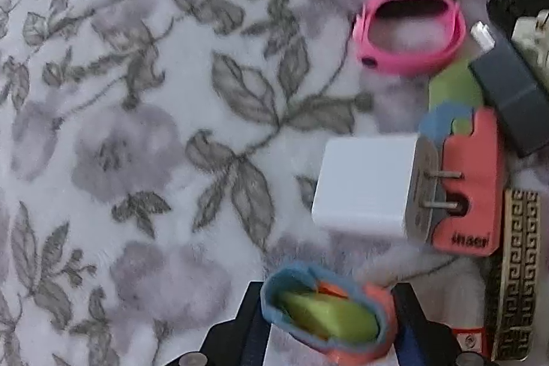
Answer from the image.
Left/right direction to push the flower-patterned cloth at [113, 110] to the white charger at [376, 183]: right.
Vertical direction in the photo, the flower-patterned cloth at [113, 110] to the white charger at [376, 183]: down.
